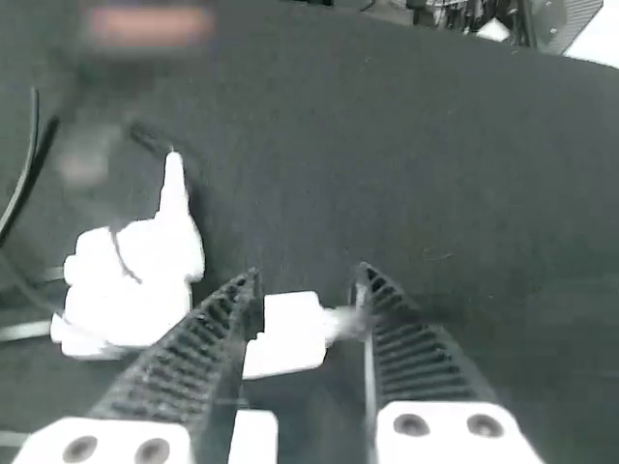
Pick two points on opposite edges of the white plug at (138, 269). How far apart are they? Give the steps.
Physical size ≈ 7.3 cm
Edges: (59, 343), (192, 220)
Size in pixels = √((192 - 59)² + (343 - 220)²) = 181 px
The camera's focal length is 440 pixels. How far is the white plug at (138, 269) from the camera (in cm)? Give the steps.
Distance from the camera = focal length × physical size / size in pixels = 440 × 7.3 / 181 = 17.7 cm
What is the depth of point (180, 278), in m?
0.183
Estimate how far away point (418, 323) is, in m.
0.104
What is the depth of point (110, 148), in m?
0.231
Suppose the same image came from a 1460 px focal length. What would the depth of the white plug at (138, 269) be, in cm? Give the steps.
Distance from the camera = focal length × physical size / size in pixels = 1460 × 7.3 / 181 = 58.9 cm
